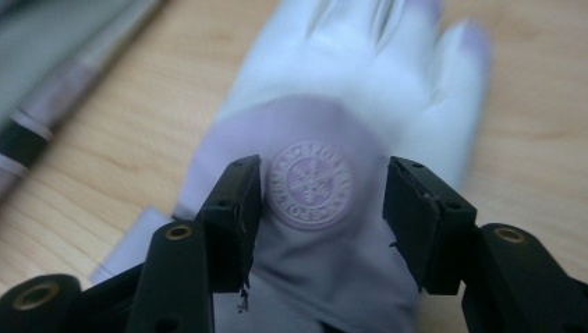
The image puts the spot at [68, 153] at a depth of 156 mm.
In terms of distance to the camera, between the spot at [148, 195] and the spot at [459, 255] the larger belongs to the spot at [148, 195].
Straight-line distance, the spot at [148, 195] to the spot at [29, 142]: 63 mm.
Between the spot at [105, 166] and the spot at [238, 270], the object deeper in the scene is the spot at [105, 166].
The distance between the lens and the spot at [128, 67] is 179 mm.
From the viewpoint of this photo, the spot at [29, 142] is 144 mm away.
